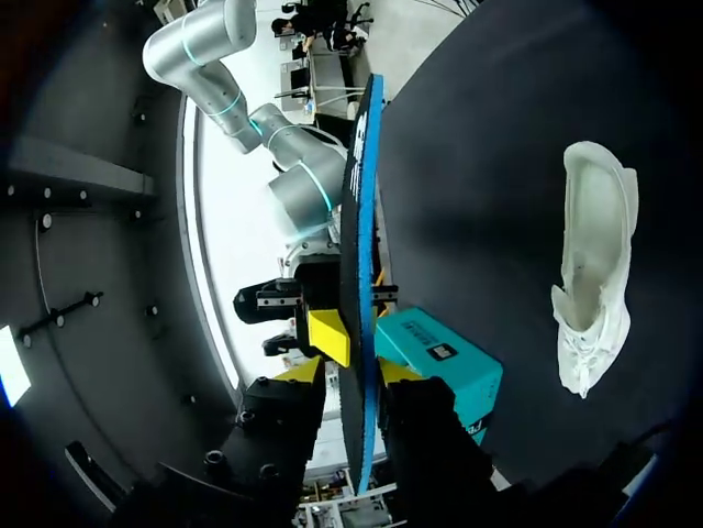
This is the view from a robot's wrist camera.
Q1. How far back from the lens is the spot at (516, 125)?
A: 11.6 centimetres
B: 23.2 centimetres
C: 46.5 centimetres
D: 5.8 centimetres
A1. B

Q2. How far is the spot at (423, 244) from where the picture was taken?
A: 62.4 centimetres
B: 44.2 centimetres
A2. A

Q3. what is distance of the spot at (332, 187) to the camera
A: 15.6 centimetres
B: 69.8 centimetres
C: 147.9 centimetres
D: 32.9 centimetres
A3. D

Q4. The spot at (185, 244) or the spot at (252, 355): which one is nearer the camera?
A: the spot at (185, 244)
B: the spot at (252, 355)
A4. A

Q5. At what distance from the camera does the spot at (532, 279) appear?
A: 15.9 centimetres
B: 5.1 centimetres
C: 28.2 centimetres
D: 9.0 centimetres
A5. C

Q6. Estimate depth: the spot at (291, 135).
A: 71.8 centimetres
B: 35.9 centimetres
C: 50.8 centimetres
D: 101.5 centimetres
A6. B

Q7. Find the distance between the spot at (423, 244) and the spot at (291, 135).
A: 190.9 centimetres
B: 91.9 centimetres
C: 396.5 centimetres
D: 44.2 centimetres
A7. D

